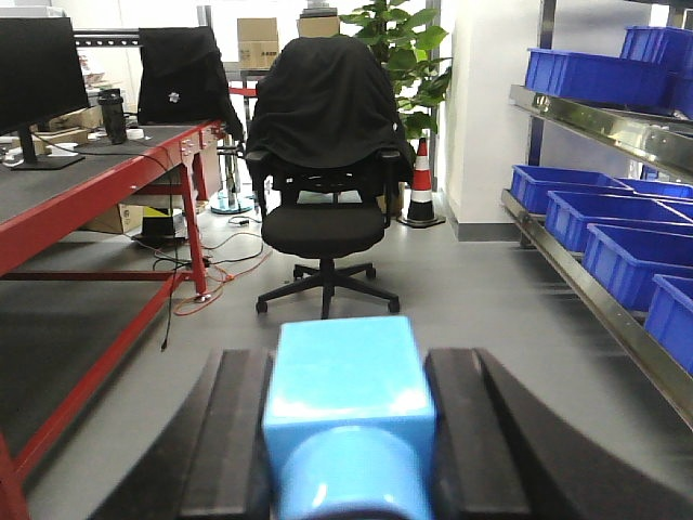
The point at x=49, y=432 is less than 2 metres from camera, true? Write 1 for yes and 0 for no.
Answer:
1
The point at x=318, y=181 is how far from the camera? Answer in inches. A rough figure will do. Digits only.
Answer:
92
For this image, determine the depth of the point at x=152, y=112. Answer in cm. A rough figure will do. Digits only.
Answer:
257
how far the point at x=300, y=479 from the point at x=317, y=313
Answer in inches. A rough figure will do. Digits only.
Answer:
89
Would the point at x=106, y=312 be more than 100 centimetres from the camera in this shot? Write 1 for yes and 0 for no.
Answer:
1
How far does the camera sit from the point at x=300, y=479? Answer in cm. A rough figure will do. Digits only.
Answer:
8
